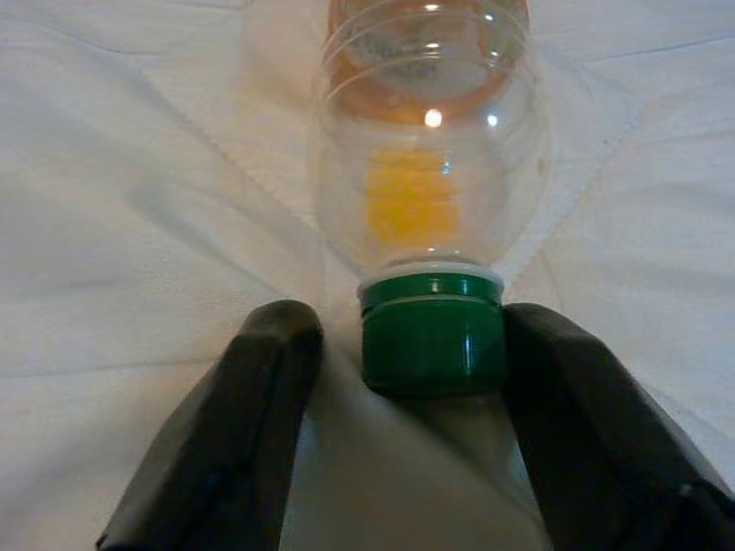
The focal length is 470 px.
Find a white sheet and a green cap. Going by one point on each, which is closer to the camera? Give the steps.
White sheet: at (156, 200), depth ≈ 11.3 cm
Green cap: at (432, 315), depth ≈ 8.5 cm
Comparison: 8.5 < 11.3
Closer to the camera: green cap
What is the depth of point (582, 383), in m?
0.068
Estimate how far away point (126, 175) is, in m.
0.115
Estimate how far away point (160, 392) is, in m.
0.092
